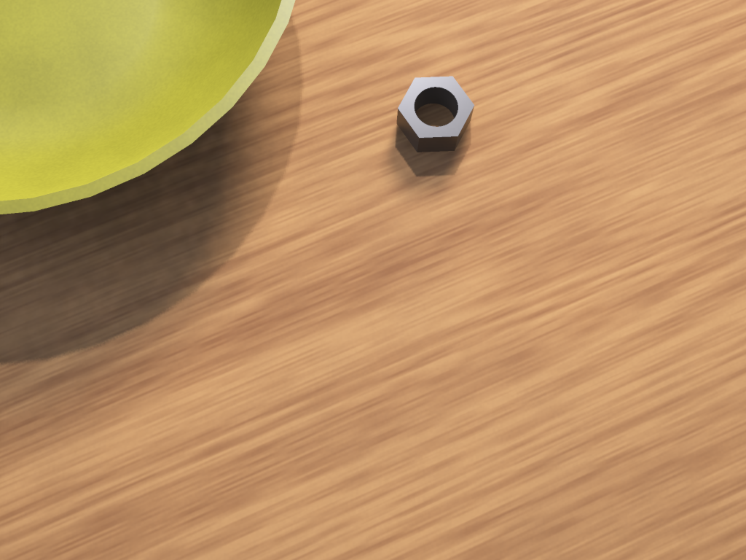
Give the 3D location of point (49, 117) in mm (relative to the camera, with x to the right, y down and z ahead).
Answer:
(-79, -40, 231)

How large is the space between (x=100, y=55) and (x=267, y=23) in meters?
0.049

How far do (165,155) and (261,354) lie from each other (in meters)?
0.051

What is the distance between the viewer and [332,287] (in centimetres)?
22.3

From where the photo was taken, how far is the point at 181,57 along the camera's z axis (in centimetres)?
23.4

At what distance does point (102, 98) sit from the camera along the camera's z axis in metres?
0.232

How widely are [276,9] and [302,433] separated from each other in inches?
3.75

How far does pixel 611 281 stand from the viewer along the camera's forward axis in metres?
0.225

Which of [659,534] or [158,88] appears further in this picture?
[158,88]

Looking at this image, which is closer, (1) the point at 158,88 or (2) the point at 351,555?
(2) the point at 351,555

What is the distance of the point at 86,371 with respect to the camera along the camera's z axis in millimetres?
217

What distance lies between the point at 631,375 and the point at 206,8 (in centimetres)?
13.7

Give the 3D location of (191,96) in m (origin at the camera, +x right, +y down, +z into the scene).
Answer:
(-0.043, -0.043, 0.223)

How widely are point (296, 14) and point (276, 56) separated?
13mm

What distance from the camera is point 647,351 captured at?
220mm

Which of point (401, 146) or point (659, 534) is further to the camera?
point (401, 146)

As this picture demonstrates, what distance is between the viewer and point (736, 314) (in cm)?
22.3

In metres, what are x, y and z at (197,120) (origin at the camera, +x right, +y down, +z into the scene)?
(-0.038, -0.034, 0.203)

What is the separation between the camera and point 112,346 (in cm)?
21.8

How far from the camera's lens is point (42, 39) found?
0.237 m
